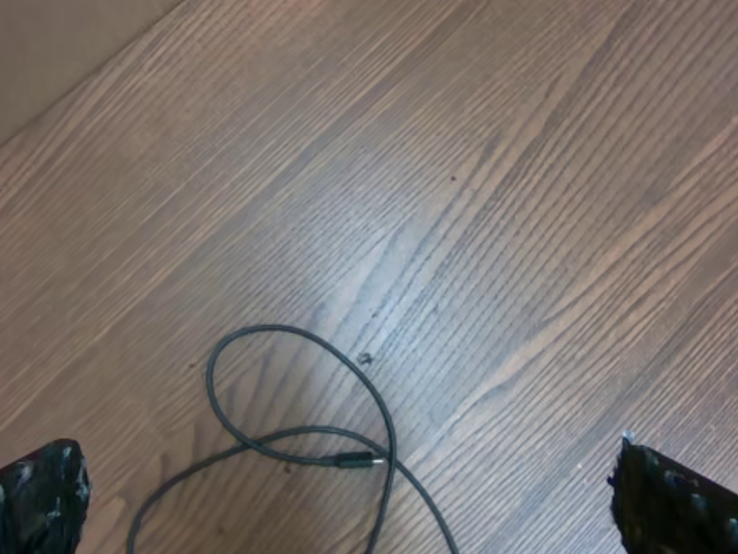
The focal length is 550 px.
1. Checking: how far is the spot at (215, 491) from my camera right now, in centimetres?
35.9 centimetres
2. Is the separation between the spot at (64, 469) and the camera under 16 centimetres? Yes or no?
Yes
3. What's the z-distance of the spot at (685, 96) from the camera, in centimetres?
43.1 centimetres
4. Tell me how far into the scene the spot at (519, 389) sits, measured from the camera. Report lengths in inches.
15.0 inches
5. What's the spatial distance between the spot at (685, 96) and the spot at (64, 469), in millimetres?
488 millimetres
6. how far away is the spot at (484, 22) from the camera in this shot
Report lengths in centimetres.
43.9 centimetres
